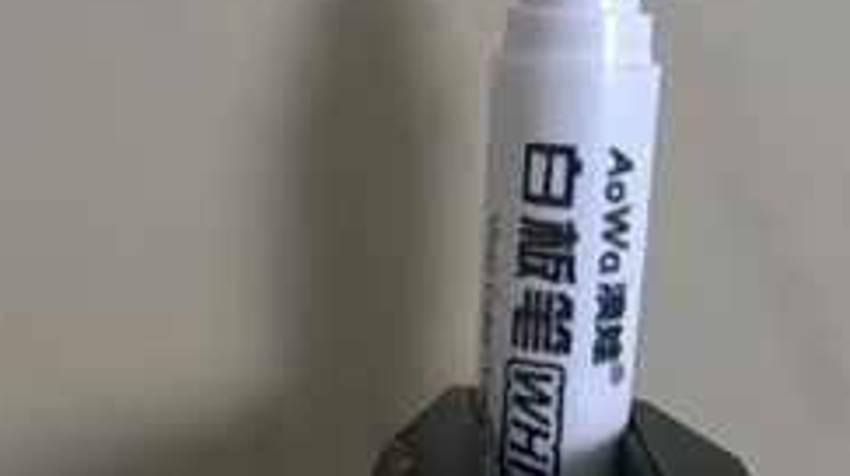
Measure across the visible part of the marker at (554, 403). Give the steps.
Actual size ≈ 1.2 cm
Opposite edges: (479, 398), (626, 409)
Size in the image = sqrt((626 - 479)^2 + (409 - 398)^2) = 147 px
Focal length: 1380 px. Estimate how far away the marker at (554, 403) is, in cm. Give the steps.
Depth = focal length * actual size / size in the image = 1380 * 1.2 / 147 = 11.3 cm
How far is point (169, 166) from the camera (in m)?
0.134
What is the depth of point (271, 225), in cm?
13.7
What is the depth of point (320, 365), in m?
0.141
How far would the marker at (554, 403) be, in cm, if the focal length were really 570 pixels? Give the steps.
Depth = focal length * actual size / size in the image = 570 * 1.2 / 147 = 4.7 cm
